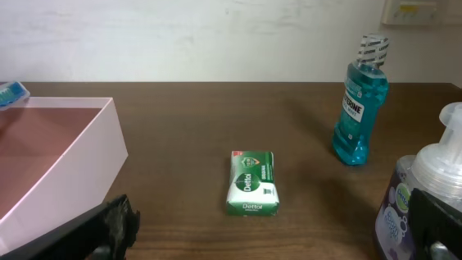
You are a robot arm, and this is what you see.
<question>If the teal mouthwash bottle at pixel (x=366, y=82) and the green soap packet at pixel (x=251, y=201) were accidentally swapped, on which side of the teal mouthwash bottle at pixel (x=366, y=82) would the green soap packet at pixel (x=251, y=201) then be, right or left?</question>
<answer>right</answer>
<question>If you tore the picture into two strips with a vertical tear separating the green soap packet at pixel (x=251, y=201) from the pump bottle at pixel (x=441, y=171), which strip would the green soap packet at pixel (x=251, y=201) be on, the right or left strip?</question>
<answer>left</answer>
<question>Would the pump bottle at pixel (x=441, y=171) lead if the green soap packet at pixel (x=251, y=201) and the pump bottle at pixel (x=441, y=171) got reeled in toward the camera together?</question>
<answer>yes</answer>
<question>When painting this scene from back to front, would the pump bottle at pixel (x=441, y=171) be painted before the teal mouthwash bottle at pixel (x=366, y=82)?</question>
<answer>no</answer>
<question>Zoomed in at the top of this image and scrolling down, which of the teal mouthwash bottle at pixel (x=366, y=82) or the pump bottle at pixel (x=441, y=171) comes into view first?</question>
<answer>the teal mouthwash bottle</answer>
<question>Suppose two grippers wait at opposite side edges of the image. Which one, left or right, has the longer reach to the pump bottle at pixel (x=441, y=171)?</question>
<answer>left</answer>
